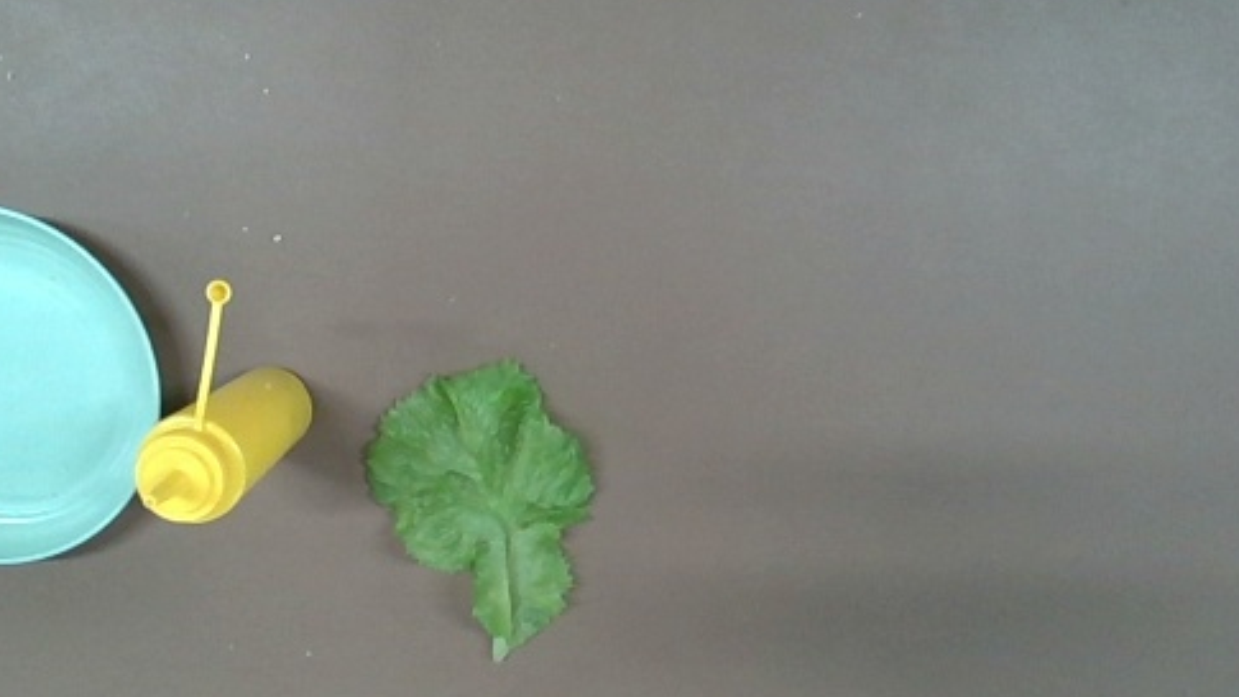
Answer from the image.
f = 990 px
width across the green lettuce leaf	11.0 cm.
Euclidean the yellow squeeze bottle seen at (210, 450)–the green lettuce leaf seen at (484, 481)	18.1 cm.
